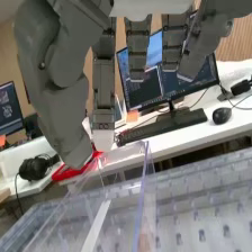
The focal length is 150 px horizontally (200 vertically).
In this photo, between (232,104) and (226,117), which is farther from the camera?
(232,104)

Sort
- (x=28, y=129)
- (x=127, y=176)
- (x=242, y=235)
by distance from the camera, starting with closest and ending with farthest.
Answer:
1. (x=242, y=235)
2. (x=127, y=176)
3. (x=28, y=129)

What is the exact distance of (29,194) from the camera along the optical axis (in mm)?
720

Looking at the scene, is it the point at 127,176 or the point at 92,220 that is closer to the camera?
the point at 92,220

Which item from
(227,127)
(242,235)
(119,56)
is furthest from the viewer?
(119,56)

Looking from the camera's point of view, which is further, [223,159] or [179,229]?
[223,159]

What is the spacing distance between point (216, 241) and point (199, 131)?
502mm

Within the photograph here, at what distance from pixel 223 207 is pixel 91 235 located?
0.181m

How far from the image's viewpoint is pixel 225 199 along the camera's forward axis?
19.8 cm

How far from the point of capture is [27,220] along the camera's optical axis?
12.96 inches

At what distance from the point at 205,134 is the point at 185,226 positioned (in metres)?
0.446

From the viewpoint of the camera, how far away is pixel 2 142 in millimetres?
1327

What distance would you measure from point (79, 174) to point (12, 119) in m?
1.060

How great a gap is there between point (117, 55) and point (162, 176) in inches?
33.80

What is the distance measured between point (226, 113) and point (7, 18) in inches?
160.97

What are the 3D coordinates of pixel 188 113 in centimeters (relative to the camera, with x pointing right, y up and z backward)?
(32.8, 5.1, -83.1)

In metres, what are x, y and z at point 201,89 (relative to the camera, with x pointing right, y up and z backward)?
(0.411, 0.153, -0.861)

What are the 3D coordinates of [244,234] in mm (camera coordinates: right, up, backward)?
(118, -83, -154)

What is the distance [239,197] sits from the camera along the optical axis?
192 millimetres

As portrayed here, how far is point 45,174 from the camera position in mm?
822

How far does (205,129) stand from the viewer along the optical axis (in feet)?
1.983

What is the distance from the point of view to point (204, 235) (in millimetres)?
168

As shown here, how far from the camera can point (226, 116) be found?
0.595 metres
